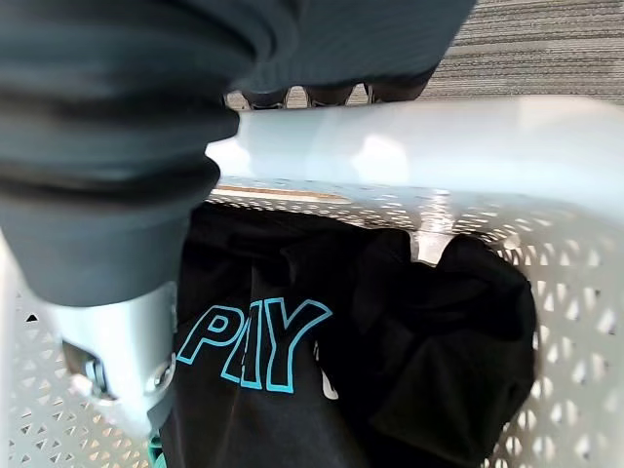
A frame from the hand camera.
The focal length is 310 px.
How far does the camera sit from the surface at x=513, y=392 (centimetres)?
13.6 centimetres
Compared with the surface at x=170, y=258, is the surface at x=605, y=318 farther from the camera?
Yes
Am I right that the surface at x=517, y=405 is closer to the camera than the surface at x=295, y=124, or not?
No
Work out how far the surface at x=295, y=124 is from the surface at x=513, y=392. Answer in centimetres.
14.7 centimetres
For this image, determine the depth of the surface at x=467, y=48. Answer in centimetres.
49.3 centimetres
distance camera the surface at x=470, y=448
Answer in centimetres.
12.8 centimetres
